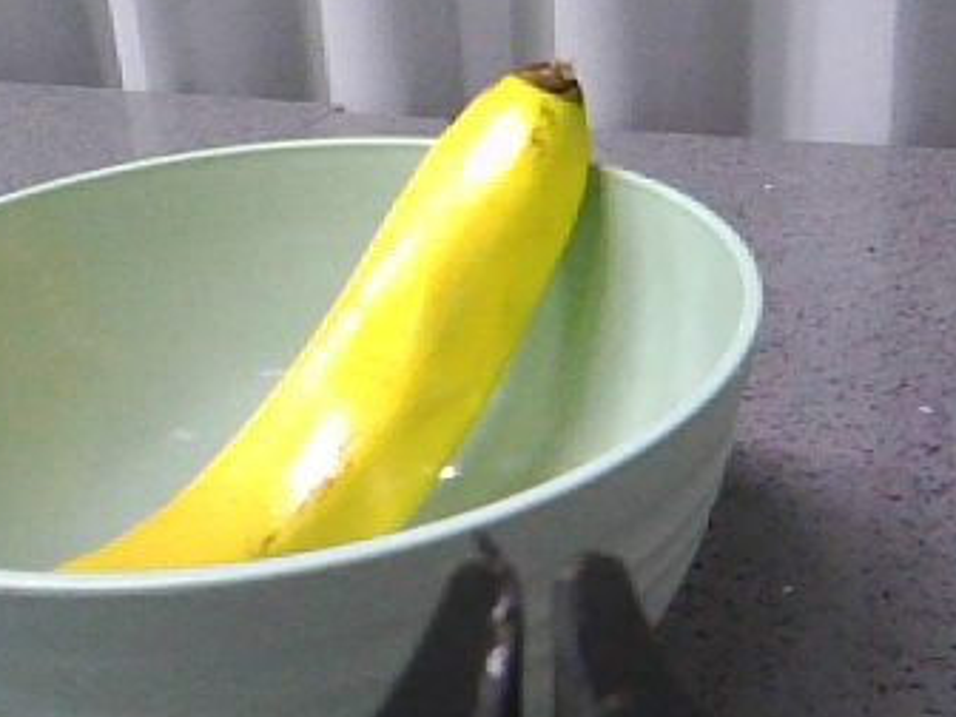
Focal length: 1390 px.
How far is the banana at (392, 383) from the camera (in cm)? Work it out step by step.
Real span: about 4.2 cm
Endpoints: (322, 322), (459, 442)
Apparent span = sqrt((459 - 322)^2 + (442 - 322)^2) = 182 px
Depth = focal length * real span / apparent span = 1390 * 4.2 / 182 = 32.1 cm
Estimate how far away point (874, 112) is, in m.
0.66
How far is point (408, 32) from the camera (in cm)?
74.4
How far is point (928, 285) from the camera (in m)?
0.50
